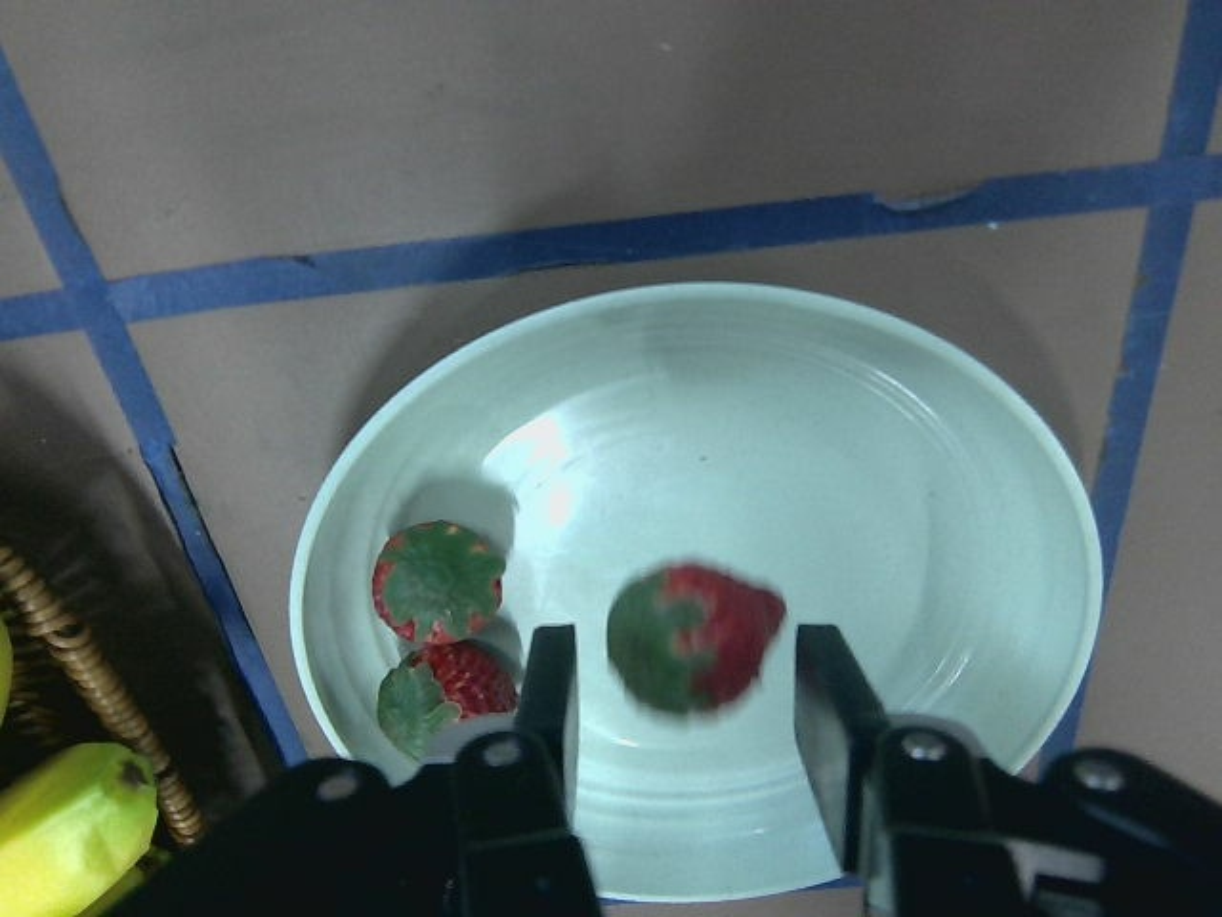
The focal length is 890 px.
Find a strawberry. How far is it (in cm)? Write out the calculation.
Location: (694, 629)
Endpoints: (612, 611), (758, 666)
Apparent size = sqrt((758 - 612)^2 + (666 - 611)^2) = 156 px
Actual size ≈ 2.9 cm
Depth = focal length * actual size / apparent size = 890 * 2.9 / 156 = 16.5 cm
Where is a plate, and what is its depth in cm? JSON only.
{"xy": [795, 440], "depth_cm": 21.1}
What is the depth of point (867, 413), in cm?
20.4
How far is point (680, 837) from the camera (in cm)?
27.4
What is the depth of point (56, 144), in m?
0.182
